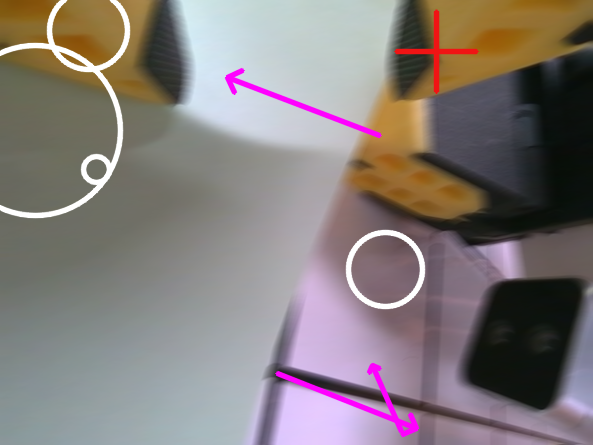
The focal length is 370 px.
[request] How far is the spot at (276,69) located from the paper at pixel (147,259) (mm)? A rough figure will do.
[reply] A straight line from the spot at (276,69) to the paper at pixel (147,259) would be 80mm long.
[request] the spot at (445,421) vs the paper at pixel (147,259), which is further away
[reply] Of the pair the spot at (445,421) and the paper at pixel (147,259), the one farther out is the spot at (445,421).
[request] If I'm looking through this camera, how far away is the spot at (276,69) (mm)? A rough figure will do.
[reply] The camera sees the spot at (276,69) at a depth of 128mm.
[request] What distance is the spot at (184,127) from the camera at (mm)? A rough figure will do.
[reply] The spot at (184,127) sits 98mm from the camera.
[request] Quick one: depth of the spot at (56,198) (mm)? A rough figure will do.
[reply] The camera is separated from the spot at (56,198) by 74mm.
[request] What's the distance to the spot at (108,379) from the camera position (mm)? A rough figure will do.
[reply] The image puts the spot at (108,379) at a depth of 75mm.
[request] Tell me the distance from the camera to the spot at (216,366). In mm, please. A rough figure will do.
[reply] The spot at (216,366) is at a depth of 94mm.
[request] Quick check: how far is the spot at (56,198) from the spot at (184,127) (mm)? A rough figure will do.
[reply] The vector from the spot at (56,198) to the spot at (184,127) has a length of 37mm.
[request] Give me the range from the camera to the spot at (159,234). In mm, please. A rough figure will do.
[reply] Measured from the camera, the spot at (159,234) is 88mm away.
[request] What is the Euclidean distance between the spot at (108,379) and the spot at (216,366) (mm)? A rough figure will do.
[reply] Measured in 3D, the distance from the spot at (108,379) to the spot at (216,366) is 26mm.
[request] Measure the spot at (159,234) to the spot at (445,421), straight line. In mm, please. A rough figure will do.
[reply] Going straight from the spot at (159,234) to the spot at (445,421) covers 171mm.
